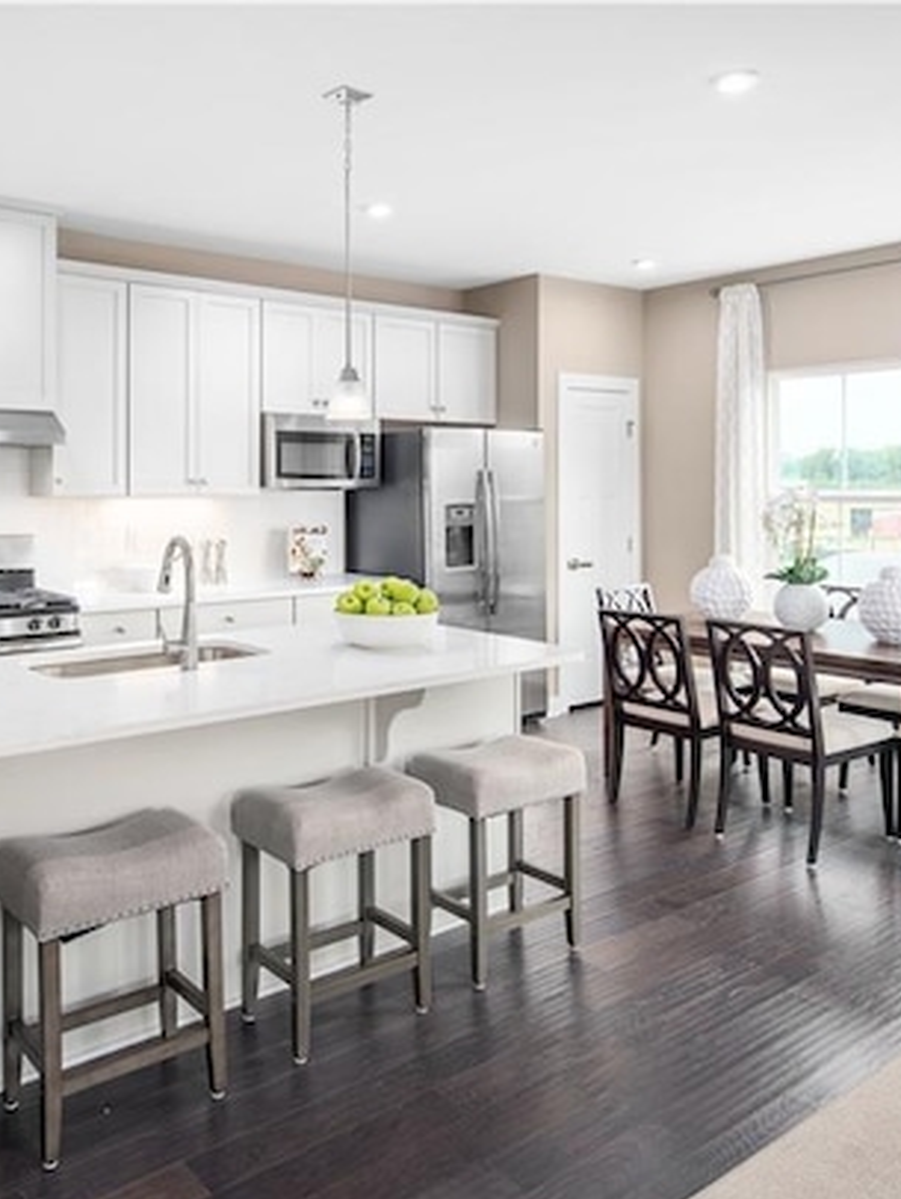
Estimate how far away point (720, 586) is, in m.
4.86
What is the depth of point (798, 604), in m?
4.70
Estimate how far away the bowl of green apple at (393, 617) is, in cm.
332.6
